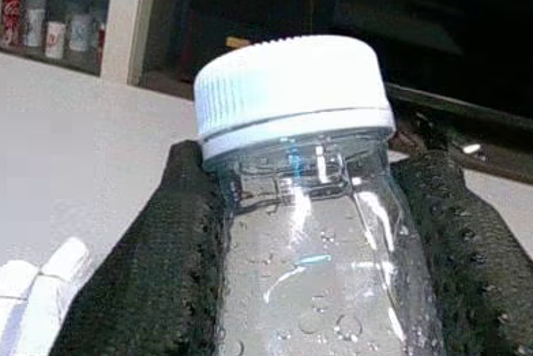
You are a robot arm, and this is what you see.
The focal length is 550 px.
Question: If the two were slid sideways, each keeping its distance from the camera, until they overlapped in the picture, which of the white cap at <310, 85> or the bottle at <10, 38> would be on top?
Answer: the white cap

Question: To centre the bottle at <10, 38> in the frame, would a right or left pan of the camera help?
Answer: left

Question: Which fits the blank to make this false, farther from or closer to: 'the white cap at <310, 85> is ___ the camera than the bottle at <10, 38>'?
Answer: farther from

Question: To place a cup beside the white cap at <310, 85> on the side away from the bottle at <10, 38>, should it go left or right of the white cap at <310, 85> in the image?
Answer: right

